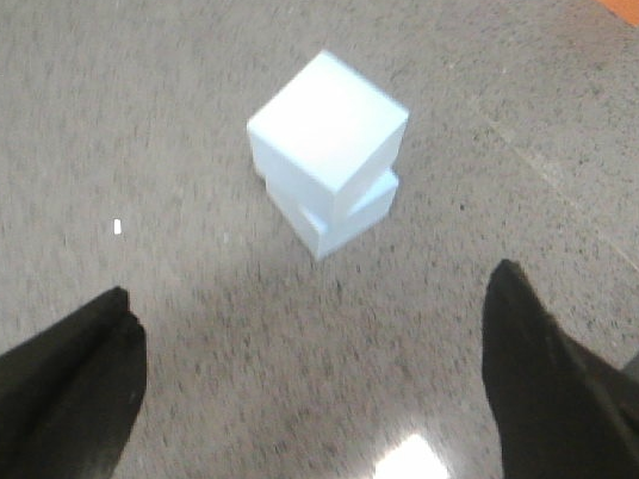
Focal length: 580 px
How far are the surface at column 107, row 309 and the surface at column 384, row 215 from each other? ~309 mm
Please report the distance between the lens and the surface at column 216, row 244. ~390 mm
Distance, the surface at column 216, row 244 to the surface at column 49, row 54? ~198 mm
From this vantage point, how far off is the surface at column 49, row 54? ~433 mm
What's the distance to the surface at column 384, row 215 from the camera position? ~396 mm
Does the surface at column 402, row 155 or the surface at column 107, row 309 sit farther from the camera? the surface at column 402, row 155
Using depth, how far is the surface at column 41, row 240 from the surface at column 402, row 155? ~250 mm
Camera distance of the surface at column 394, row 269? ~388 mm
